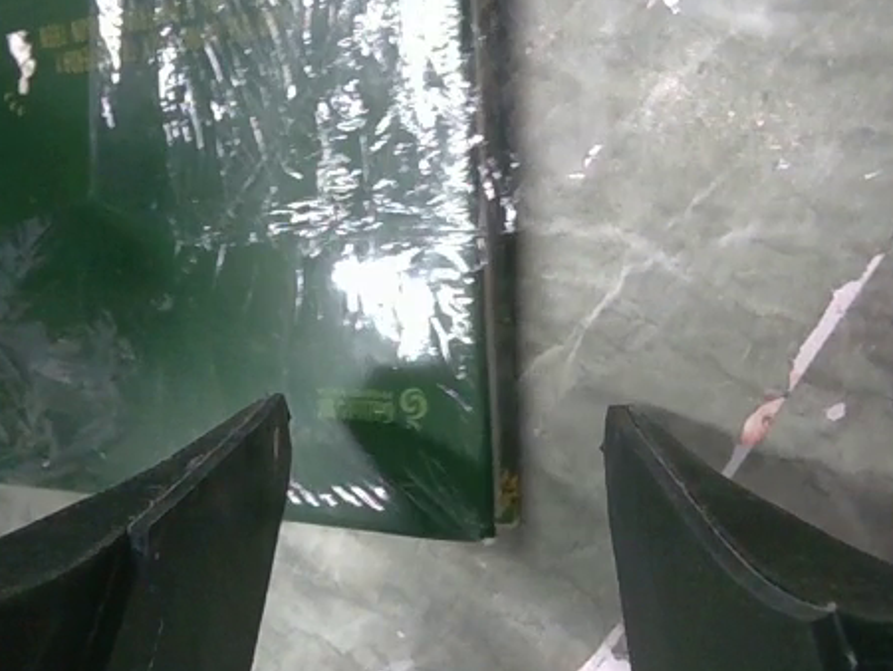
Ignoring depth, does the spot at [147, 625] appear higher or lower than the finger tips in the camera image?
lower
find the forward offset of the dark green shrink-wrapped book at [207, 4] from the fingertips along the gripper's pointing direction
7.3 cm
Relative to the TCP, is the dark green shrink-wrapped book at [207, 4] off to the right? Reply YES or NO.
NO
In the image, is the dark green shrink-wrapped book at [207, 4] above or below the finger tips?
above
